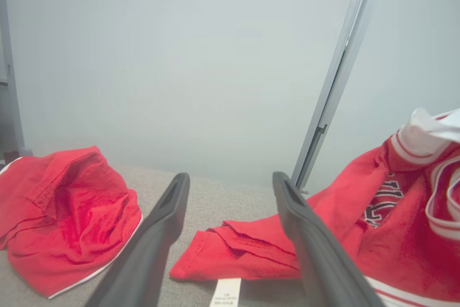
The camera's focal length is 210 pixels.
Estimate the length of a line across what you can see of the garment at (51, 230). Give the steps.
Physical span ≈ 15.6 cm
Endpoints: (25, 280), (96, 147)
Span in the image = sqrt((96 - 25)^2 + (280 - 147)^2) = 151 px
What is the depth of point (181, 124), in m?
0.696
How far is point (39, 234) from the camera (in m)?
0.218
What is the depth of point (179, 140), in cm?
71.7
